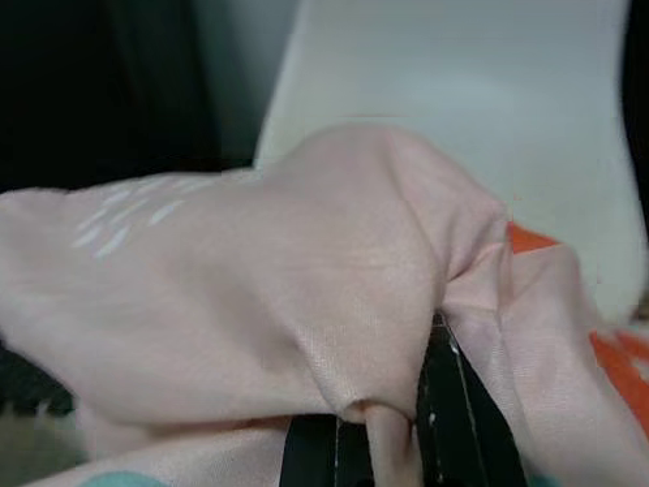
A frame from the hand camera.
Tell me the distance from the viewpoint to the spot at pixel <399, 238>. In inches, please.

3.8 in

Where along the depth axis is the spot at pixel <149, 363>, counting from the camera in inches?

3.8 in

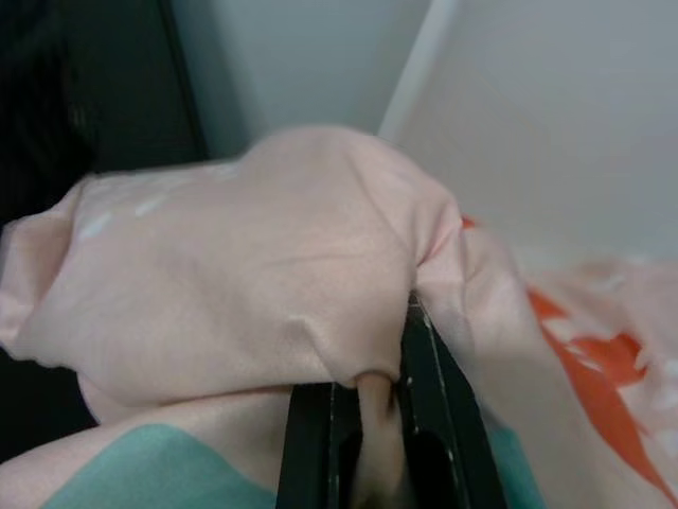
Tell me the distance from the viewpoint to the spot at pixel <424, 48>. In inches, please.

12.2 in

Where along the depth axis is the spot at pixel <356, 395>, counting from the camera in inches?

2.9 in

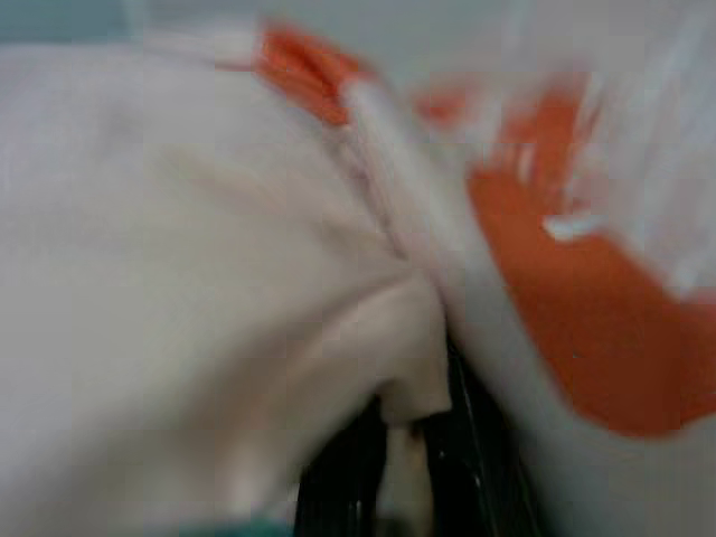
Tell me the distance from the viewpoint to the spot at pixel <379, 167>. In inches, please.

3.5 in

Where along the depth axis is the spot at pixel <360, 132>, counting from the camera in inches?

3.7 in

